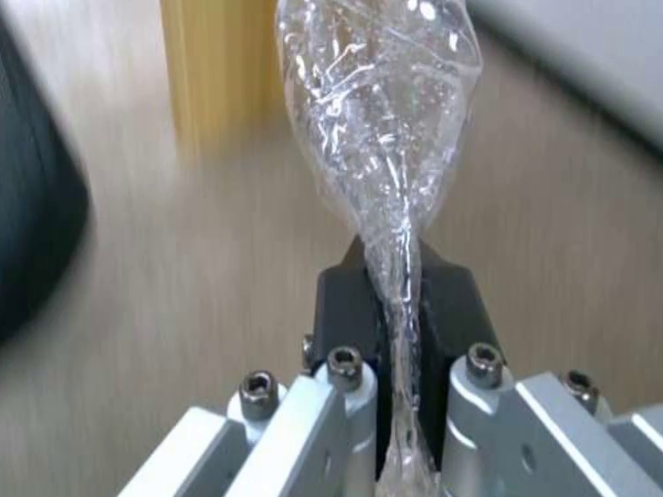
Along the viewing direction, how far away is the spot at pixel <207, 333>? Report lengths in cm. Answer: That's 43.2 cm.
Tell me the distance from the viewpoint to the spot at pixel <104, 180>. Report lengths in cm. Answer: I'd estimate 52.6 cm.
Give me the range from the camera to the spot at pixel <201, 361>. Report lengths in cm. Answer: 41.6 cm or so.
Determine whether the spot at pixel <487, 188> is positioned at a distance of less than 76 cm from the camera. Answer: yes
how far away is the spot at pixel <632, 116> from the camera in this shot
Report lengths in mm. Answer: About 748 mm from the camera.
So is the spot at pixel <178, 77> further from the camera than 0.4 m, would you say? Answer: yes
